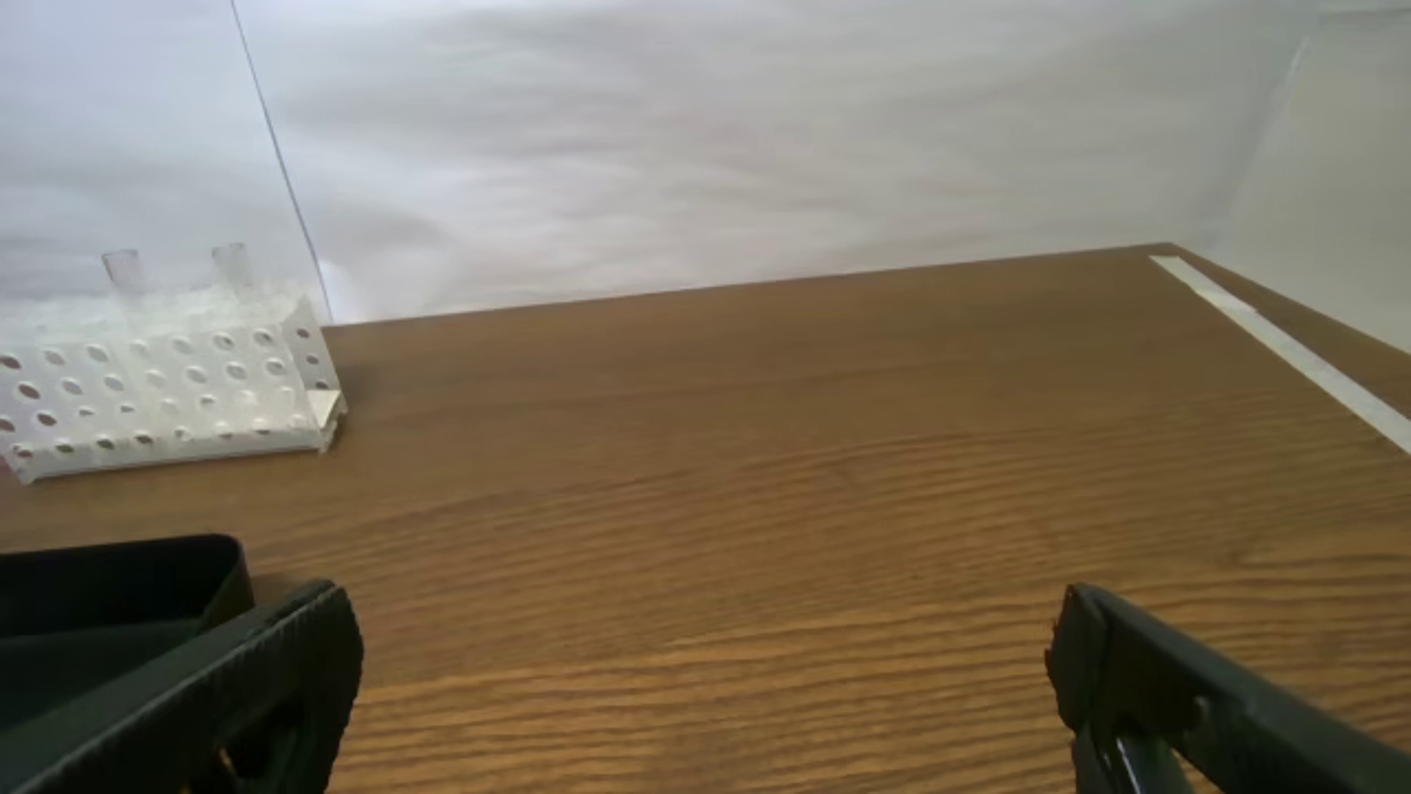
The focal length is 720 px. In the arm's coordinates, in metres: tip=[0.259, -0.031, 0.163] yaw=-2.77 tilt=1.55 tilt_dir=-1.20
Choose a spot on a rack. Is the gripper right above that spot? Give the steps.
Rack: pixel (164, 380)
Where the gripper would land: below the image
Offset right in the image ≈ -0.323 m
Offset up in the image ≈ 0.289 m
Image right, in the arm's axes = (cos(yaw), sin(yaw)) = (cos(-2.77), sin(-2.77)) = (-0.932, -0.363)
Image up, in the arm's axes = (-sin(yaw), cos(yaw)) = (0.363, -0.932)
Move = offset right * image right + offset up * image up = -0.323 * (-0.932, -0.363) + 0.289 * (0.363, -0.932) = (0.406, -0.152) m
Goal = tip + move = (0.259, -0.031) + (0.406, -0.152) = (0.665, -0.183) m
Distance to move = sqrt(0.406^2 + (-0.152)^2) = 0.434 m
Lined up (within 0.02 m)? 0.434 >= 0.02, so no
